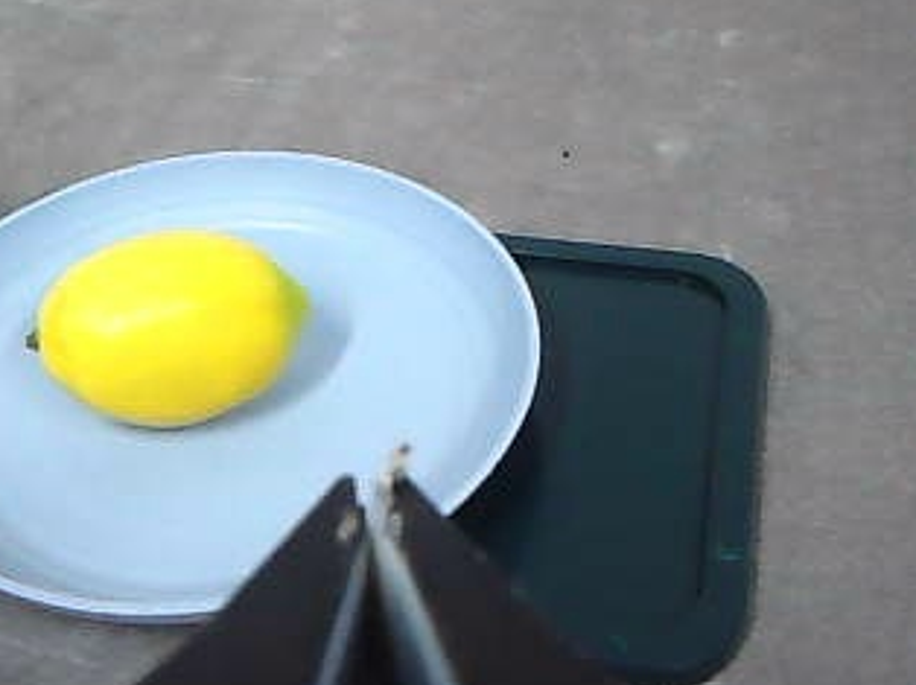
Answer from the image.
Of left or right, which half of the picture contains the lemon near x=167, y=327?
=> Left
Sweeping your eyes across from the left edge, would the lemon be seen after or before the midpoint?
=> Before
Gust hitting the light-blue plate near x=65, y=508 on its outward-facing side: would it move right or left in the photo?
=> Right
